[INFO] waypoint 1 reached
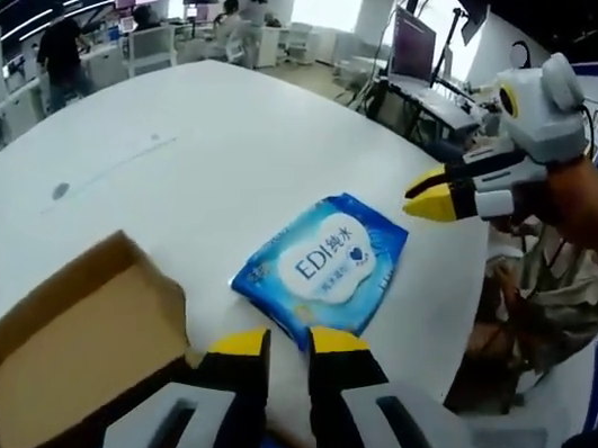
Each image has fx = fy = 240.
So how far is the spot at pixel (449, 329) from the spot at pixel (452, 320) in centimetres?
1.4 centimetres.
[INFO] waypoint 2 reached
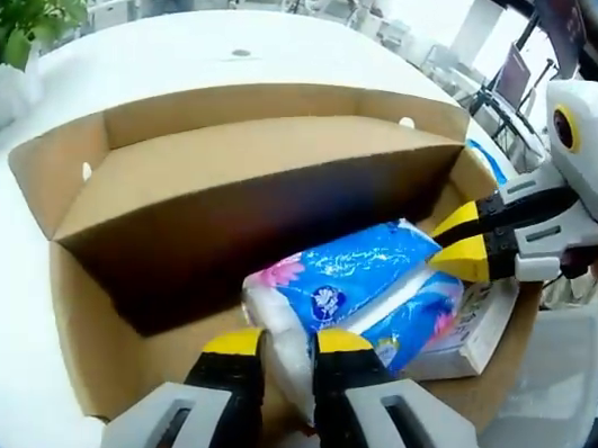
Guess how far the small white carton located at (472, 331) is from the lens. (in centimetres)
11.0 centimetres.
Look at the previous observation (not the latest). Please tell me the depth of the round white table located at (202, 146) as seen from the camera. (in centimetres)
37.3 centimetres.
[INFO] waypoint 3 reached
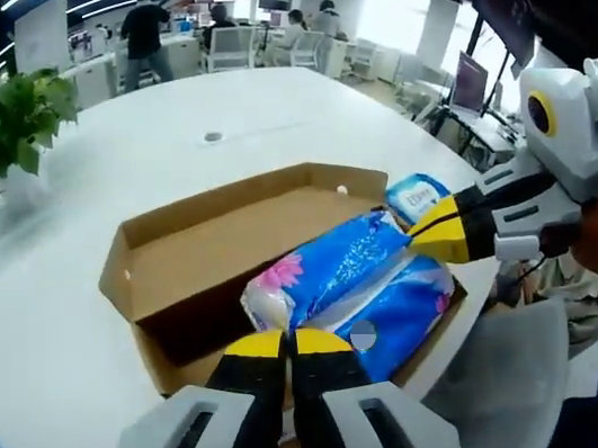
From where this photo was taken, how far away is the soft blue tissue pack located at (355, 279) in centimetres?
13.2 centimetres.
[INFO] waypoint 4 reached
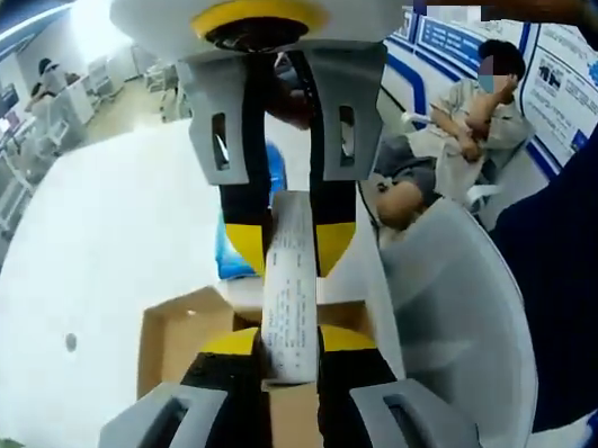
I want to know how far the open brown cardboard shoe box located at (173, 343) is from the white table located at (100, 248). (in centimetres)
30.1 centimetres.
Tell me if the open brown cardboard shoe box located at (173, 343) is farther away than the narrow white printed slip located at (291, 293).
Yep.
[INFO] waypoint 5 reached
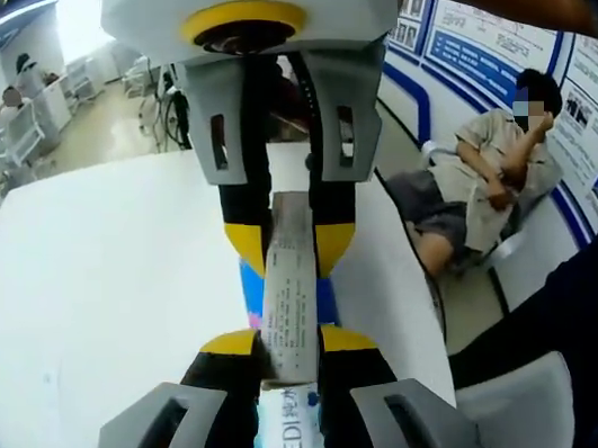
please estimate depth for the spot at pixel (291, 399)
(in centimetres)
18.2 centimetres.
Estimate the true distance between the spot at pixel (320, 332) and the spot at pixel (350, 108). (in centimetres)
10.4 centimetres.
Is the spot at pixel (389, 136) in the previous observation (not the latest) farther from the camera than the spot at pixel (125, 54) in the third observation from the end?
Nope.
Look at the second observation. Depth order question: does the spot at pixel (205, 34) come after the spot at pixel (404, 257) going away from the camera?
Yep.
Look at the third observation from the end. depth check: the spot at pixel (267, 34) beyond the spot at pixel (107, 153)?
Yep.
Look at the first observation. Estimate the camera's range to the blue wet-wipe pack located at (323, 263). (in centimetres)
22.2 centimetres.
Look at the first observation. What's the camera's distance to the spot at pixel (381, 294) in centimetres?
22.0 centimetres.
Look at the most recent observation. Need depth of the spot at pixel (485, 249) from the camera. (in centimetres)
71.3 centimetres.
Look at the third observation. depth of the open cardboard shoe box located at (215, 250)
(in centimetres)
23.1 centimetres.
